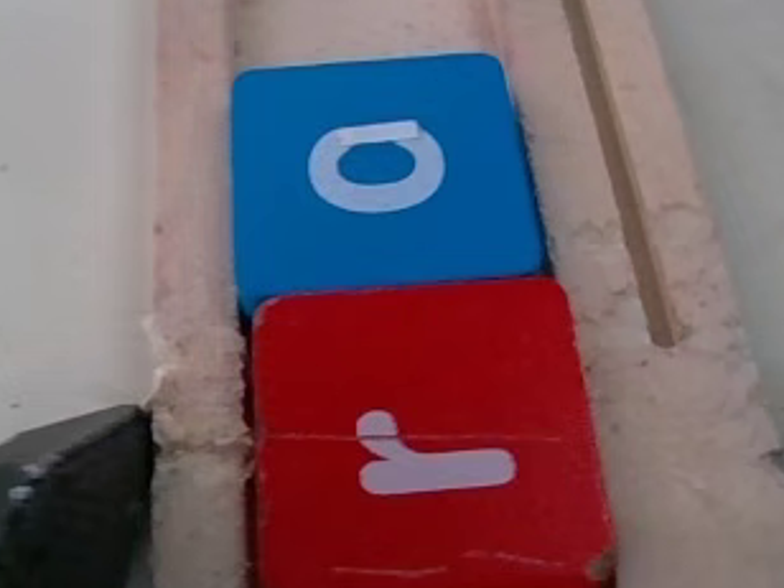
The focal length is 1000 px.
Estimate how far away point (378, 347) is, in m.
0.094
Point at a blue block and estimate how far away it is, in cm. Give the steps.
Position in the image: (378, 169)
Edges: (235, 193), (523, 154)
Size in pixels = √((523 - 235)² + (193 - 154)²) = 291 px
Physical size ≈ 3.0 cm
Distance from the camera = focal length × physical size / size in pixels = 1000 × 3.0 / 291 = 10.3 cm
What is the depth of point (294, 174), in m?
0.103
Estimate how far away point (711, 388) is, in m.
0.098
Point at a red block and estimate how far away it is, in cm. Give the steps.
Position in the image: (428, 467)
Edges: (257, 464), (595, 439)
Size in pixels = √((595 - 257)² + (464 - 439)²) = 339 px
Physical size ≈ 3.0 cm
Distance from the camera = focal length × physical size / size in pixels = 1000 × 3.0 / 339 = 8.8 cm
